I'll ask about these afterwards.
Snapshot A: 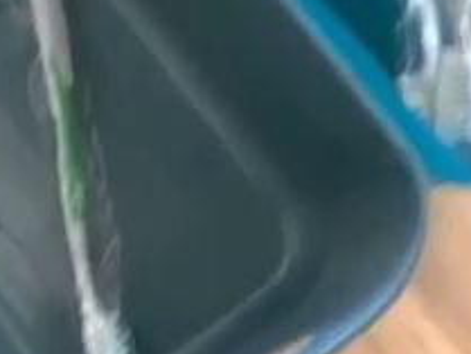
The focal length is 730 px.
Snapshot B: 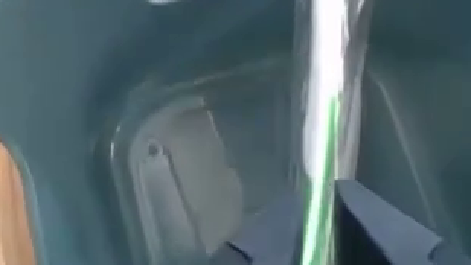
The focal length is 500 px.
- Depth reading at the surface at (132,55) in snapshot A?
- 27.6 centimeters
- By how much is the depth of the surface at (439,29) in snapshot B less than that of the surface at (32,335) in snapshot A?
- 9.5 centimeters
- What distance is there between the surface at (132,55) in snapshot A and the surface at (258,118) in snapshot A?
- 5.3 centimeters
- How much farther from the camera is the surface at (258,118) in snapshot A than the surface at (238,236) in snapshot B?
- 19.2 centimeters
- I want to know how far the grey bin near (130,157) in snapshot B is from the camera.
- 18.4 centimeters
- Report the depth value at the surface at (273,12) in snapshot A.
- 21.8 centimeters
